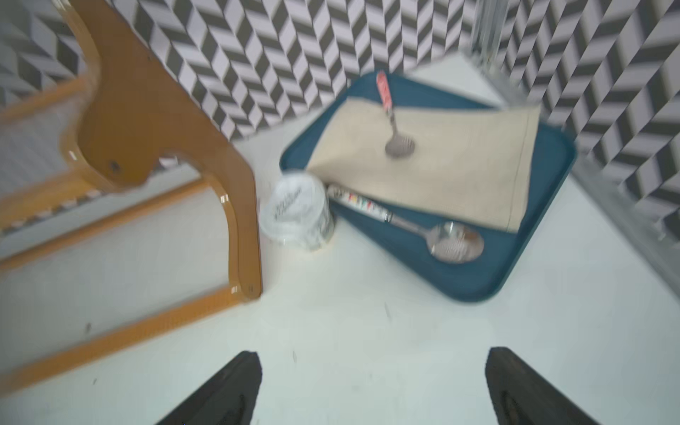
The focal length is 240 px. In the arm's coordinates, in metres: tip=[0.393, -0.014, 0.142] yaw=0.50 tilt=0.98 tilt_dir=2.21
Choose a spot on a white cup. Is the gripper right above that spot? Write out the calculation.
White cup: at (294, 213)
Going straight down, the gripper lands at: (386, 358)
Error right in the image ≈ -0.076 m
Error up in the image ≈ 0.112 m
Image right, in the arm's axes = (cos(yaw), sin(yaw)) = (cos(0.50), sin(0.50)) = (0.878, 0.479)
Image up, in the arm's axes = (-sin(yaw), cos(yaw)) = (-0.479, 0.878)
Move = error right · image right + error up · image up = -0.076 · (0.878, 0.479) + 0.112 · (-0.479, 0.878) = (-0.120, 0.062) m
New position = tip + move = (0.393, -0.014) + (-0.120, 0.062) = (0.273, 0.048) m
Distance to move = √((-0.120)² + 0.062²) = 0.135 m
Lined up (within 0.02 m)? 0.135 ≥ 0.02, so no
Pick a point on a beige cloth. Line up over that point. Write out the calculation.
Beige cloth: at (441, 165)
Going straight down, the gripper lands at: (386, 358)
Error right in the image ≈ 0.074 m
Error up in the image ≈ 0.178 m
Image right, in the arm's axes = (cos(yaw), sin(yaw)) = (cos(0.50), sin(0.50)) = (0.878, 0.479)
Image up, in the arm's axes = (-sin(yaw), cos(yaw)) = (-0.479, 0.878)
Move = error right · image right + error up · image up = 0.074 · (0.878, 0.479) + 0.178 · (-0.479, 0.878) = (-0.020, 0.192) m
New position = tip + move = (0.393, -0.014) + (-0.020, 0.192) = (0.373, 0.178) m
Distance to move = √((-0.020)² + 0.192²) = 0.193 m
Lined up to begin with (within 0.02 m)? 0.193 ≥ 0.02, so no
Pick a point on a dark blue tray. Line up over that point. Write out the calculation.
Dark blue tray: at (479, 279)
Going straight down, the gripper lands at: (386, 358)
Error right in the image ≈ 0.087 m
Error up in the image ≈ 0.059 m
Image right, in the arm's axes = (cos(yaw), sin(yaw)) = (cos(0.50), sin(0.50)) = (0.878, 0.479)
Image up, in the arm's axes = (-sin(yaw), cos(yaw)) = (-0.479, 0.878)
Move = error right · image right + error up · image up = 0.087 · (0.878, 0.479) + 0.059 · (-0.479, 0.878) = (0.048, 0.093) m
New position = tip + move = (0.393, -0.014) + (0.048, 0.093) = (0.441, 0.079) m
Distance to move = √(0.048² + 0.093²) = 0.105 m
Lined up to begin with (within 0.02 m)? 0.105 ≥ 0.02, so no
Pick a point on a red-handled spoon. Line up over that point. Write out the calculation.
Red-handled spoon: at (398, 143)
Going straight down, the gripper lands at: (386, 358)
Error right in the image ≈ 0.031 m
Error up in the image ≈ 0.215 m
Image right, in the arm's axes = (cos(yaw), sin(yaw)) = (cos(0.50), sin(0.50)) = (0.878, 0.479)
Image up, in the arm's axes = (-sin(yaw), cos(yaw)) = (-0.479, 0.878)
Move = error right · image right + error up · image up = 0.031 · (0.878, 0.479) + 0.215 · (-0.479, 0.878) = (-0.076, 0.204) m
New position = tip + move = (0.393, -0.014) + (-0.076, 0.204) = (0.317, 0.190) m
Distance to move = √((-0.076)² + 0.204²) = 0.218 m
Lined up to begin with (within 0.02 m)? 0.218 ≥ 0.02, so no
